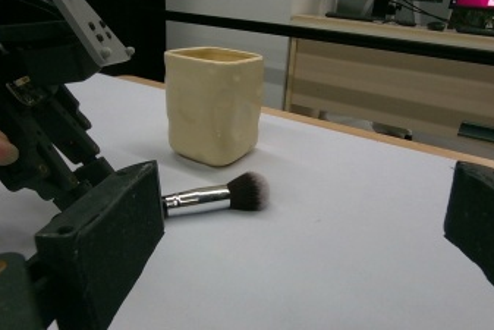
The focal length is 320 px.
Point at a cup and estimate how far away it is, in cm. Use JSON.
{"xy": [214, 75], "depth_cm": 28.9}
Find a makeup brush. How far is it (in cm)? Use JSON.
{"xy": [242, 194], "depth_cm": 27.0}
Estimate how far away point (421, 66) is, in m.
1.310
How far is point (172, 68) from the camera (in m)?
0.307
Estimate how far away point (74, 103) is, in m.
0.235
